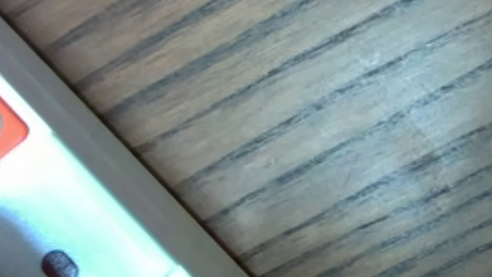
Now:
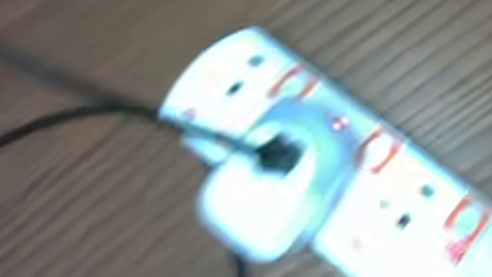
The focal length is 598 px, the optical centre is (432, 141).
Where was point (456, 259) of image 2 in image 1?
out of view
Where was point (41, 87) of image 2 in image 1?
out of view
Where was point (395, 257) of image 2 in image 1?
out of view
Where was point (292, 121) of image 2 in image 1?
out of view
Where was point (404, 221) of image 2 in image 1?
out of view
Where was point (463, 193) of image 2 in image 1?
out of view
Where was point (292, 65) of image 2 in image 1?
out of view
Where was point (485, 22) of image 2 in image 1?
out of view
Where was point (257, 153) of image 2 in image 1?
out of view
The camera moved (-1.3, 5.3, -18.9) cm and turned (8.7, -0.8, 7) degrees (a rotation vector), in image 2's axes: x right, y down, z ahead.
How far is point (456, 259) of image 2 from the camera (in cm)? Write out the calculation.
In image 1: out of view, so can't triangulate
Depth by eye ≈ 27.1 cm
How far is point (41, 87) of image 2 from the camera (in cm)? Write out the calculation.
In image 1: out of view, so can't triangulate
Depth by eye ≈ 33.8 cm
